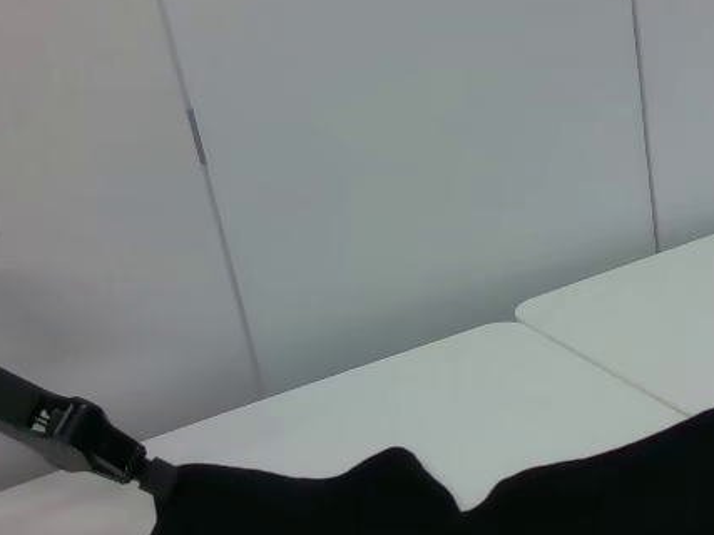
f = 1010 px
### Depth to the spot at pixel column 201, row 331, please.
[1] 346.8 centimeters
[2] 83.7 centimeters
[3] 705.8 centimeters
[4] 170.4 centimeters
[2] 83.7 centimeters

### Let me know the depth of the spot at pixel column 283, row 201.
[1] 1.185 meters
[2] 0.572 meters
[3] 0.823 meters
[3] 0.823 meters

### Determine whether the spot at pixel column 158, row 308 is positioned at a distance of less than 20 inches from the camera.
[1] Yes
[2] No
[2] No

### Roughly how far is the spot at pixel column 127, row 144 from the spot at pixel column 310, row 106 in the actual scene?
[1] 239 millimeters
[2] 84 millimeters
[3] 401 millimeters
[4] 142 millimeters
[4] 142 millimeters

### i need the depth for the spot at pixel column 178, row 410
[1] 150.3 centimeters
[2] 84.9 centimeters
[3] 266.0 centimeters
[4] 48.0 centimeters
[2] 84.9 centimeters

